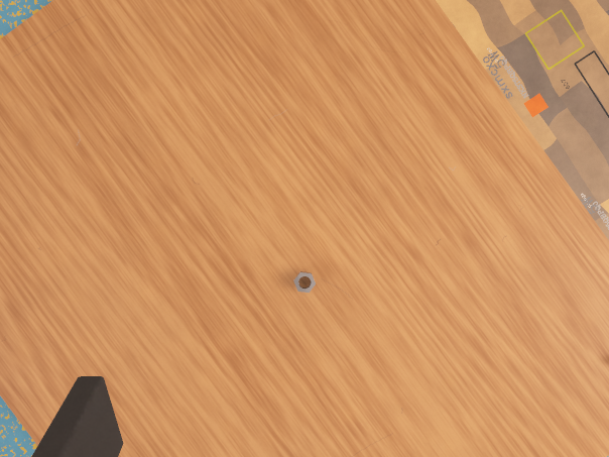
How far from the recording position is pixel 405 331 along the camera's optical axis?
0.323 meters

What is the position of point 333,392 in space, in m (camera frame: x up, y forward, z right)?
(-0.112, 0.322, 0.019)

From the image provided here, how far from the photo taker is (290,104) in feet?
1.052

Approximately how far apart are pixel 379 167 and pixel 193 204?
12.9 cm

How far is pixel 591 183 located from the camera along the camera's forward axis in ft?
3.244

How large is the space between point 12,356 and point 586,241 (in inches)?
15.68

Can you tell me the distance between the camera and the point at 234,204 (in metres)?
0.321

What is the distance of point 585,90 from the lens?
0.987m

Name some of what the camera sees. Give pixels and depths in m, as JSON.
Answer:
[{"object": "nut", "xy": [308, 288], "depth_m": 0.315}]

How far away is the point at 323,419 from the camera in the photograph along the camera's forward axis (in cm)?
32.2

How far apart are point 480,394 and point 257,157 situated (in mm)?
222

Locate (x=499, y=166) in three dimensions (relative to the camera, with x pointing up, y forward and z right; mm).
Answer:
(42, 323, 132)

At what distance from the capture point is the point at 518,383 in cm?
32.4

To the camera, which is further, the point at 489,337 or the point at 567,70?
the point at 567,70

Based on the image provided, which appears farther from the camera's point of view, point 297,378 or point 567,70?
point 567,70

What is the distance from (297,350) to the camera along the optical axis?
0.322m

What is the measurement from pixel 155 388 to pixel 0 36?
26.1 centimetres
